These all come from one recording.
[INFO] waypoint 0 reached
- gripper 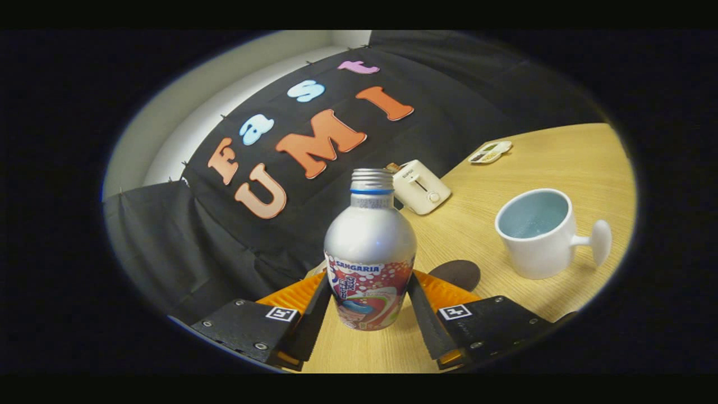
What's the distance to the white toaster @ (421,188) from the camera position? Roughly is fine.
16 inches.

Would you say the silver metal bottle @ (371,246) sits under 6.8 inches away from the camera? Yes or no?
Yes.

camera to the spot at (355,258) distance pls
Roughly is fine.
4 inches.

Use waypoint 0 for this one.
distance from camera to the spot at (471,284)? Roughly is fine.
6 inches.

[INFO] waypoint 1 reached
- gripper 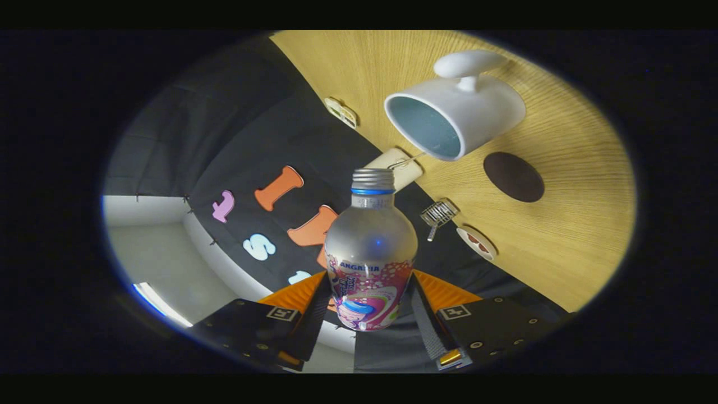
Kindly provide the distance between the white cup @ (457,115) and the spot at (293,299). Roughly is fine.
6 inches.

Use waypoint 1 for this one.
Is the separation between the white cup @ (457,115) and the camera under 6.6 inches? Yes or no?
Yes.

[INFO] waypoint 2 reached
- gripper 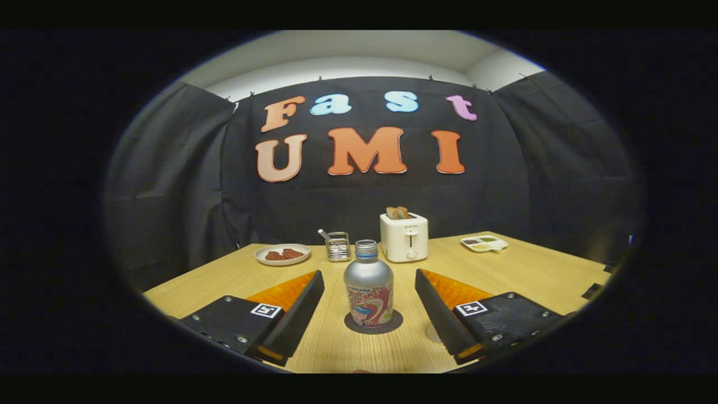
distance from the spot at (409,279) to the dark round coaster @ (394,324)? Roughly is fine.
7 inches.

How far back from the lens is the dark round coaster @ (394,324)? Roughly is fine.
9 inches.

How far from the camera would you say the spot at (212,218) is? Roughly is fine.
28 inches.

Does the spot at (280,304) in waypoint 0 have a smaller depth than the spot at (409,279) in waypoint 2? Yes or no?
Yes.

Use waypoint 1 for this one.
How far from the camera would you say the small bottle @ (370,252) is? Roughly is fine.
4 inches.

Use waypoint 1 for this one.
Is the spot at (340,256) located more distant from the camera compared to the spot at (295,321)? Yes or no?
Yes.

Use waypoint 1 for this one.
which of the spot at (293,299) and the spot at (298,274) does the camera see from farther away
The spot at (298,274).

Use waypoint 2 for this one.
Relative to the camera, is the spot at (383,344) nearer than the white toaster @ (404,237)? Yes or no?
Yes.

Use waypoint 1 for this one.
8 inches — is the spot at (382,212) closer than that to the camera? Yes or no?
Yes.

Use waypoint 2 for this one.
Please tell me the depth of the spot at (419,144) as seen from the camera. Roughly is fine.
30 inches.

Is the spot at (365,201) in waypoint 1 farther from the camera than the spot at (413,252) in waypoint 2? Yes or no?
No.

